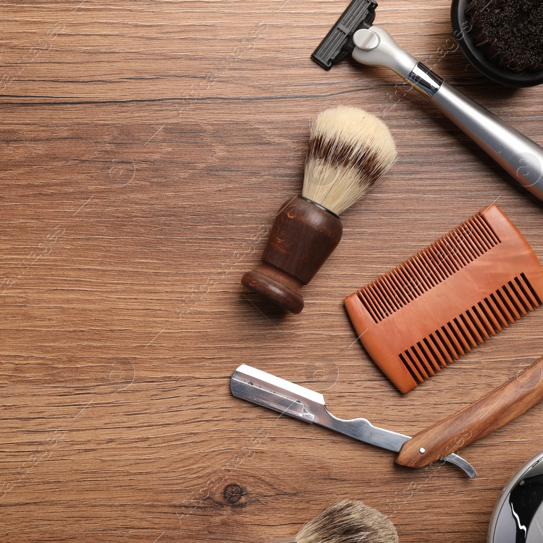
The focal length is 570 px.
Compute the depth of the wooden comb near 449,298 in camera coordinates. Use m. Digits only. 0.275
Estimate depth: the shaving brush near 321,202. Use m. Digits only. 0.265
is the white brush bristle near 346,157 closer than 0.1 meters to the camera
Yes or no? no
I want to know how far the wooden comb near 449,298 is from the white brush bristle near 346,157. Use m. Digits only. 0.086
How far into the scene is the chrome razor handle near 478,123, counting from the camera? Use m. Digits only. 0.274
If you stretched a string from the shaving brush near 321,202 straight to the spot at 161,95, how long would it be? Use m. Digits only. 0.096
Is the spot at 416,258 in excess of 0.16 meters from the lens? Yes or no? yes
